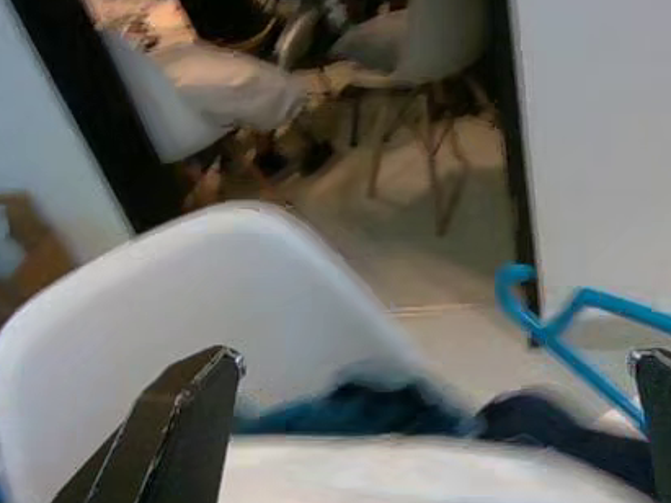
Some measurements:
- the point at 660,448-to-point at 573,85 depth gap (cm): 88.1
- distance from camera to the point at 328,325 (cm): 54.4
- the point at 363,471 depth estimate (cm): 29.6
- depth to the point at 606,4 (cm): 91.2
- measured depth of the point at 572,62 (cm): 96.2
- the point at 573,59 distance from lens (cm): 95.9
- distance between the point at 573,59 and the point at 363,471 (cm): 83.4
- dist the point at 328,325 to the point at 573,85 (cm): 64.4
